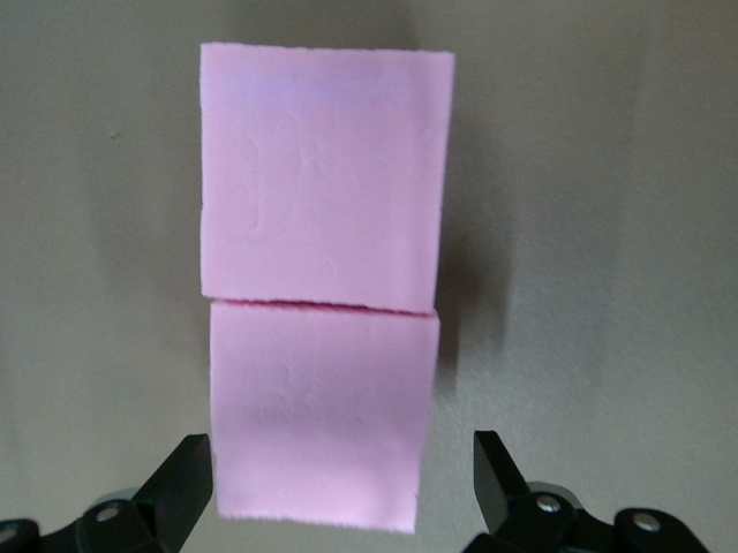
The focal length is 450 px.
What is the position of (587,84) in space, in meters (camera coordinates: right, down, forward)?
(0.077, -0.069, 0.157)

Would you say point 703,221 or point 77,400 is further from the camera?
point 77,400

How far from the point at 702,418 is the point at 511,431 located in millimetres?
77

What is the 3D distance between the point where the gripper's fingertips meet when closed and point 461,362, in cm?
5.6

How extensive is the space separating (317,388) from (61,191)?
0.446 ft

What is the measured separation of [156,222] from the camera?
17.3cm

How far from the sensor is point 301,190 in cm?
10.9

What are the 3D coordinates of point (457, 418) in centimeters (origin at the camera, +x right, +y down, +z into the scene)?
(3.5, 5.8, 18.4)

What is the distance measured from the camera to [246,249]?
111 mm

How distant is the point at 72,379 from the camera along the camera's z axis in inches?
7.39

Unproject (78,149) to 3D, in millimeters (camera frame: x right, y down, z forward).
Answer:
(-112, -49, 169)

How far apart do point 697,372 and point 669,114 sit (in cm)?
10.1

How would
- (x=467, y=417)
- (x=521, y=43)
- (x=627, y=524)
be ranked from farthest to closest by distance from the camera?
(x=467, y=417), (x=521, y=43), (x=627, y=524)

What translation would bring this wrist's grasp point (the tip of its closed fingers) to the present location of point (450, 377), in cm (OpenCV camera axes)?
(4.3, -2.0, 1.7)

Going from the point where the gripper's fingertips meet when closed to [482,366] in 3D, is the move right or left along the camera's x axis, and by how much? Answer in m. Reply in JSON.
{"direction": "right", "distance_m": 0.055}

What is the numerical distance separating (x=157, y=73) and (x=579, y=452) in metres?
0.22

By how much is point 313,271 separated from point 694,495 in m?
0.19

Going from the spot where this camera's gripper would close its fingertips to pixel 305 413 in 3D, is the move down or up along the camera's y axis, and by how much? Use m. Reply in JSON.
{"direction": "up", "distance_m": 0.024}

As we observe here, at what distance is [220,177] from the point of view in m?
0.11

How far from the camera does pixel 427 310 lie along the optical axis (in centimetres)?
11.2

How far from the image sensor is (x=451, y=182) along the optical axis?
0.17 metres

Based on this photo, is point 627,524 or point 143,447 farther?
point 143,447

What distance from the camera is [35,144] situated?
169mm

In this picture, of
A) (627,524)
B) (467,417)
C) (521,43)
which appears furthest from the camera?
(467,417)

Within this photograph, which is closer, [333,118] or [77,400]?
[333,118]

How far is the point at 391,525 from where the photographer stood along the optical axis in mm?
124

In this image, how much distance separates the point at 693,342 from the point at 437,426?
0.348ft
